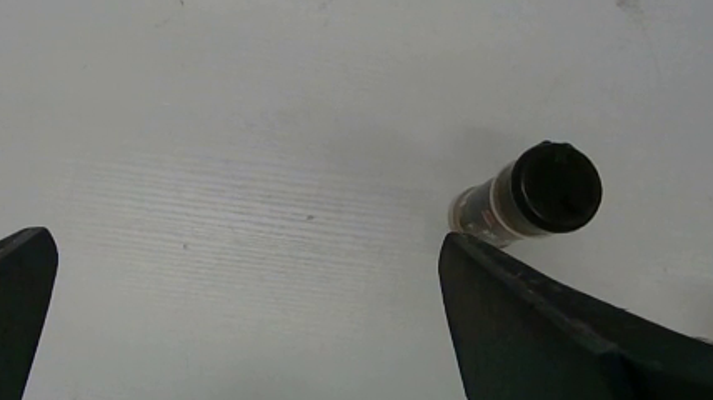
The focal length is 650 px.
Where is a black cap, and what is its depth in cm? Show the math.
Position in the image: (557, 189)
Endpoints: (523, 154), (589, 220)
Apparent span = sqrt((589 - 523)^2 + (220 - 154)^2) = 93 px
True span: about 4.0 cm
Depth = focal length * true span / apparent span = 650 * 4.0 / 93 = 28.0 cm
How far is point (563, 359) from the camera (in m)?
0.09
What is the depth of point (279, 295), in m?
0.37
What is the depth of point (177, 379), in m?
0.36
